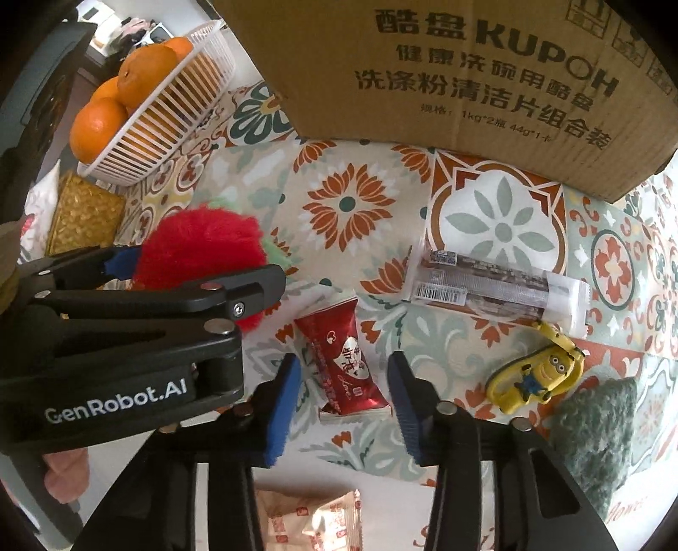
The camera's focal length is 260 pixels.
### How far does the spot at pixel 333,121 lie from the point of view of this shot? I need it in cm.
~13.2 centimeters

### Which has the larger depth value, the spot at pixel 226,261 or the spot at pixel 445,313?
the spot at pixel 445,313

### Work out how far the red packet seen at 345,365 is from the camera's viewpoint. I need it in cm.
~11.7 centimeters

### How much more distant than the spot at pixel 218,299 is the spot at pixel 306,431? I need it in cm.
~6.6 centimeters

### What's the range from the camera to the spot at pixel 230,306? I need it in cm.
~7.8 centimeters

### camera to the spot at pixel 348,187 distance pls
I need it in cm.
~15.0 centimeters

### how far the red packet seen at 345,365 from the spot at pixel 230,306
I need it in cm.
~6.1 centimeters

